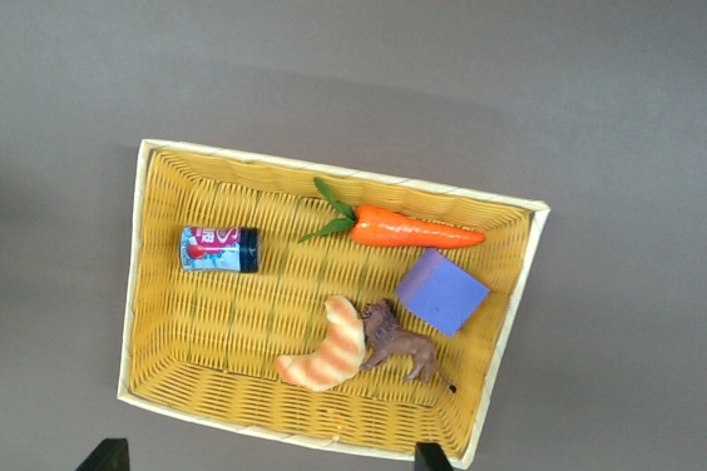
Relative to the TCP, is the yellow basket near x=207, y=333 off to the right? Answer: No
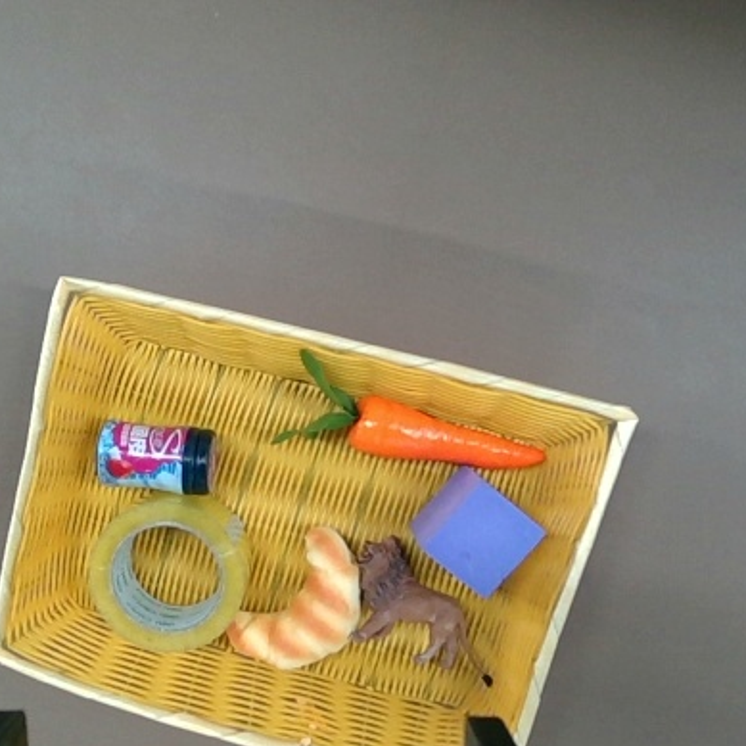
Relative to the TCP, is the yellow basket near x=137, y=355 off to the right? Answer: No
